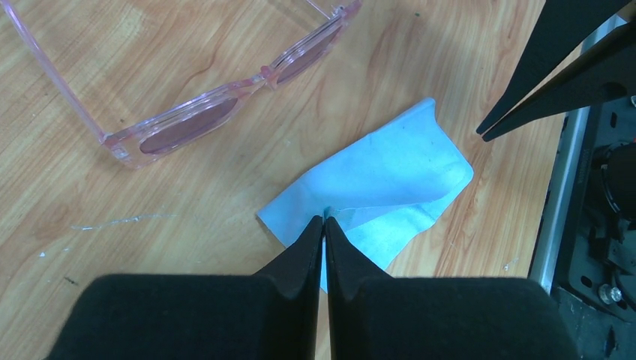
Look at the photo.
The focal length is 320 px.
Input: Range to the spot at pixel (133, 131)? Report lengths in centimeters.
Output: 12.5 cm
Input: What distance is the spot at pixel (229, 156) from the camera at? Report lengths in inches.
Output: 7.0 in
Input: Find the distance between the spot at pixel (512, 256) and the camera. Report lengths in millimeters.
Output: 222 mm
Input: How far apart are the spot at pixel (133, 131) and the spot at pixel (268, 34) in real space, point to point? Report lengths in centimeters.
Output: 11.2 cm
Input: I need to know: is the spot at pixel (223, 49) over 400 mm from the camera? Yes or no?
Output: No
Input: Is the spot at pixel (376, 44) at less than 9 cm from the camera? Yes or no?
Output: No
